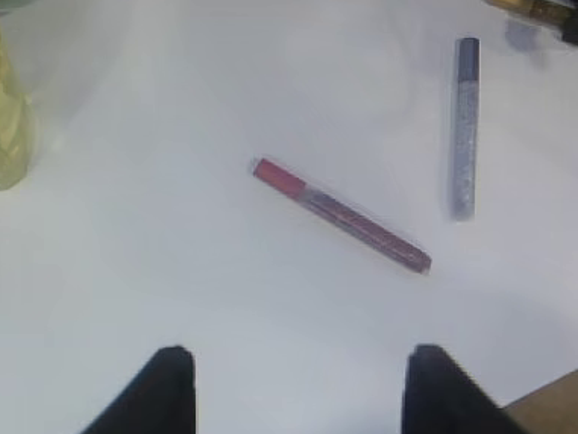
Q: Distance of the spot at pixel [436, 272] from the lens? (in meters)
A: around 0.494 m
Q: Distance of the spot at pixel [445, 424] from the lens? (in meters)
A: around 0.094 m
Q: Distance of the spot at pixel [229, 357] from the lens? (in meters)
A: around 0.456 m
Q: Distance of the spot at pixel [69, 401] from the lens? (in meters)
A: around 0.433 m
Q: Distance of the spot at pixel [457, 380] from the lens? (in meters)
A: around 0.104 m
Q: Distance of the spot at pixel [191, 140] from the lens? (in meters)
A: around 0.477 m
